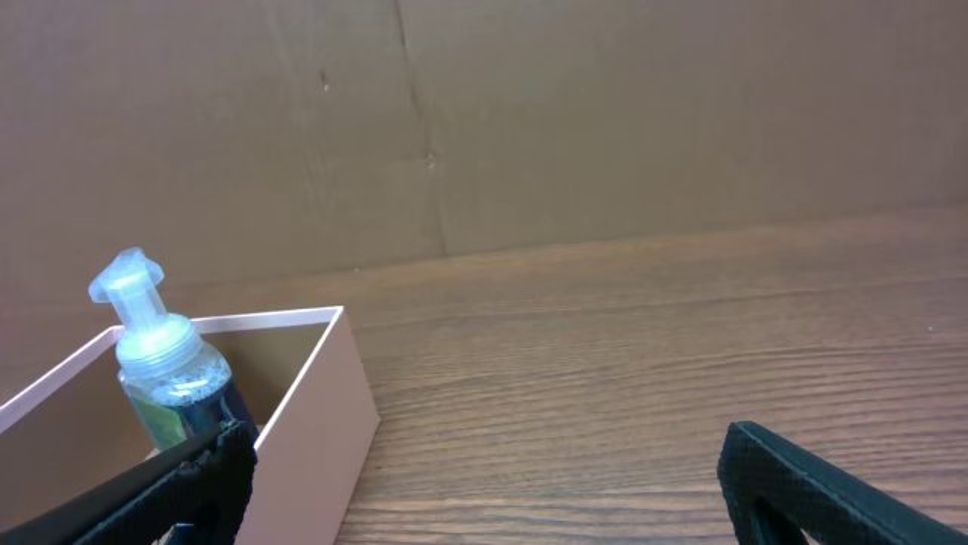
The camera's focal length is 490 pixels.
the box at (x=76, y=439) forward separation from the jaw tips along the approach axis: 0.175 metres
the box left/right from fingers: 0.272 metres to the left
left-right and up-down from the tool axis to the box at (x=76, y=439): 0.272 metres to the left; 0.168 metres down
